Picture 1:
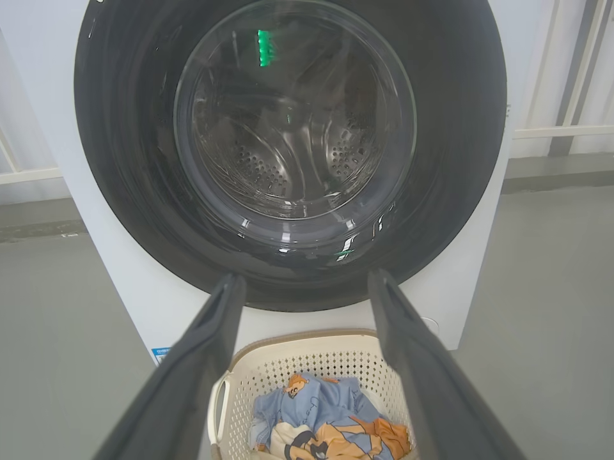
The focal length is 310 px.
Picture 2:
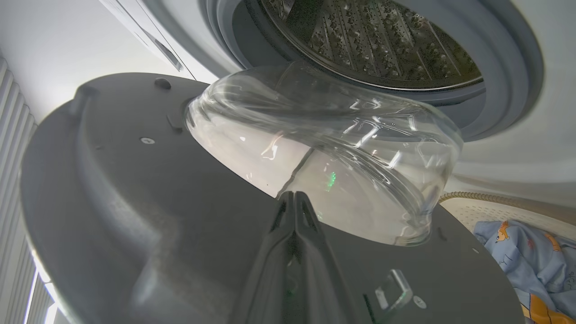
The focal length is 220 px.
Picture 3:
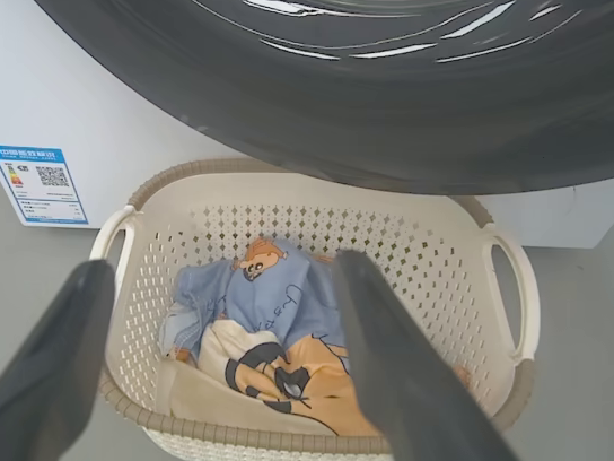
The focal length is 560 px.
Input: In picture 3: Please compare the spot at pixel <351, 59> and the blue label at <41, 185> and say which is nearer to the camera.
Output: spot at pixel <351, 59>
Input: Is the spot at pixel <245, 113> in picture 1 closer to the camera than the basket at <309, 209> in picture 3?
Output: yes
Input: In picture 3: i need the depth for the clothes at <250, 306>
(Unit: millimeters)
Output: 459
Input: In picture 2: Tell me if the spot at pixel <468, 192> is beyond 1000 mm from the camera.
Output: no
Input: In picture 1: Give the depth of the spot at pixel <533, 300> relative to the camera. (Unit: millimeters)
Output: 731
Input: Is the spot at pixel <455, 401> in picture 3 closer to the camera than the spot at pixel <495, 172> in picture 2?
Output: yes
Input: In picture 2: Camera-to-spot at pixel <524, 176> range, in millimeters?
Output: 249
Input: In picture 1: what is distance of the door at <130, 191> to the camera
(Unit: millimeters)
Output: 375
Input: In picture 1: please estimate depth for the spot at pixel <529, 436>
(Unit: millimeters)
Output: 483
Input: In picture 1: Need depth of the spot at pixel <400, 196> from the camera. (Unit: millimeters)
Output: 430
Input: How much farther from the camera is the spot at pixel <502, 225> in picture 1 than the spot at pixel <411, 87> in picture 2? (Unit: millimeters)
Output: 682
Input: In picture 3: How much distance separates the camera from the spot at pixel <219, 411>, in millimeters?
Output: 392
